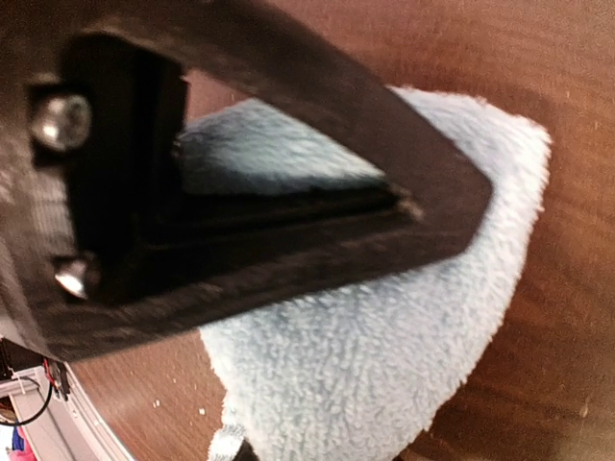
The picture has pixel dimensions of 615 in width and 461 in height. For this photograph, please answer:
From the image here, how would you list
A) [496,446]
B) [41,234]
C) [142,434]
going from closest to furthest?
[41,234], [496,446], [142,434]

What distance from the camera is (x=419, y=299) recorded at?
0.06m

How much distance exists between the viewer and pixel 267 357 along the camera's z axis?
0.06 meters

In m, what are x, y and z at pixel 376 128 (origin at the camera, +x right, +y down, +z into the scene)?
(0.007, -0.012, 0.036)

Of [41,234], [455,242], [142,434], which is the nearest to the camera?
[41,234]

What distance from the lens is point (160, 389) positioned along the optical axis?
16.5 centimetres

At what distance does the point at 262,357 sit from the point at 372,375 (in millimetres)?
23

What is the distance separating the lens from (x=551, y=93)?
63 mm

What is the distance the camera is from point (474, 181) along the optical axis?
0.151 ft

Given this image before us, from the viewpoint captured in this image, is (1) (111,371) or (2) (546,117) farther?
(1) (111,371)

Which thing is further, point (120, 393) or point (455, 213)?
point (120, 393)

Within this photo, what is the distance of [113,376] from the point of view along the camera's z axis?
0.21 m

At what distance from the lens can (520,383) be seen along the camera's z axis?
0.07 m

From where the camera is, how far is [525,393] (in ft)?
0.23

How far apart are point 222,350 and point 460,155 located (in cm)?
5.9

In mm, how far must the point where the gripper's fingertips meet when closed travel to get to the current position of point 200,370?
75

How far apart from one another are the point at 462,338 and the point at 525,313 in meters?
0.02

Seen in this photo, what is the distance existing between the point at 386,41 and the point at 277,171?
6.0 cm

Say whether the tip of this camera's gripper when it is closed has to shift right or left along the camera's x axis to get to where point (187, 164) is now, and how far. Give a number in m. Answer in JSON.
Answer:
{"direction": "left", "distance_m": 0.026}

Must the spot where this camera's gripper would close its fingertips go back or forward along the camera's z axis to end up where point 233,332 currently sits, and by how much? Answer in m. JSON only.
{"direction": "back", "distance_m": 0.028}

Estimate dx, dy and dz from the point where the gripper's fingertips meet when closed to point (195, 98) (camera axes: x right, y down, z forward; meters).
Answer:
(-0.052, -0.111, 0.035)

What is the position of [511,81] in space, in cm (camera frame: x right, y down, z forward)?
(5.2, -3.8, 6.8)

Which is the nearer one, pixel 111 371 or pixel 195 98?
pixel 195 98

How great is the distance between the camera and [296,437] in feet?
0.20

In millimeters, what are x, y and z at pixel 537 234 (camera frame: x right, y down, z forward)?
(57, 2, 69)

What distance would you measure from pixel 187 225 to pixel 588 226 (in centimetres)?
9.0

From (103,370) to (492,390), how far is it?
280mm
